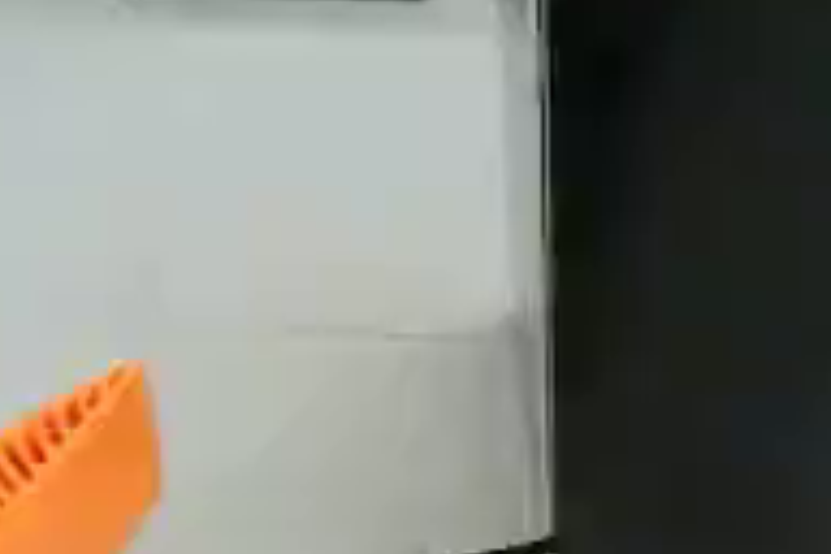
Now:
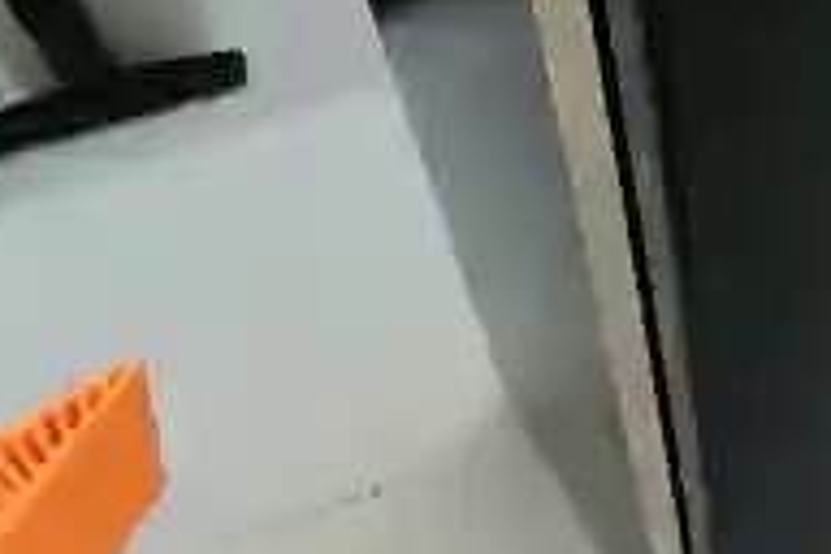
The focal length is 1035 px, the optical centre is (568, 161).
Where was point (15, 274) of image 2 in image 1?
[202, 81]
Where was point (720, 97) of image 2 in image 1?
[597, 80]
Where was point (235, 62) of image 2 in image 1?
out of view
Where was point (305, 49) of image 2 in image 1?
out of view
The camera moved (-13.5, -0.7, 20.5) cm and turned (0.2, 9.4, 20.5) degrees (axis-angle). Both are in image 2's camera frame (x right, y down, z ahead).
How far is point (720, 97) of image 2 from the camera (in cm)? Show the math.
In image 1: (597, 80)
Lens distortion: small
Without the rotation = (597, 80) rotated by (-0.2, -9.4, -20.5) degrees = (400, 108)
Parallax in x = 400 - 720 = -320 px
Pixels from centre = 400 - 568 = -168 px
Depth = (focal length · move right - pixels from centre · move ahead) / parallax = (1035 · (-13.5) - (-168) · 20.5) / (-320) = (-13972.5 - (-3444)) / (-320) = -10528.5 / (-320) = 32.9 cm
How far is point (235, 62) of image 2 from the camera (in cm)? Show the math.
In image 1: out of view, so can't triangulate
Depth ≈ 148.1 cm
